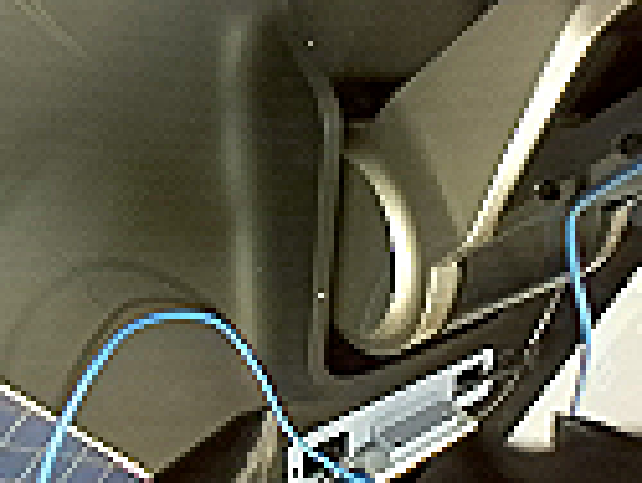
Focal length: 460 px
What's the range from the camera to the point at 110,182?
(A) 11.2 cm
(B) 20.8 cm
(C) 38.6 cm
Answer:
(B) 20.8 cm
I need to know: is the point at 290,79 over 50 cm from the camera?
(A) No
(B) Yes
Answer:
(A) No
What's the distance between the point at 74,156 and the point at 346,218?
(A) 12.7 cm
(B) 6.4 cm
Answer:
(A) 12.7 cm
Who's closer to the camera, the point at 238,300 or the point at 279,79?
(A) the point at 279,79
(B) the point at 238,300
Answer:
(A) the point at 279,79
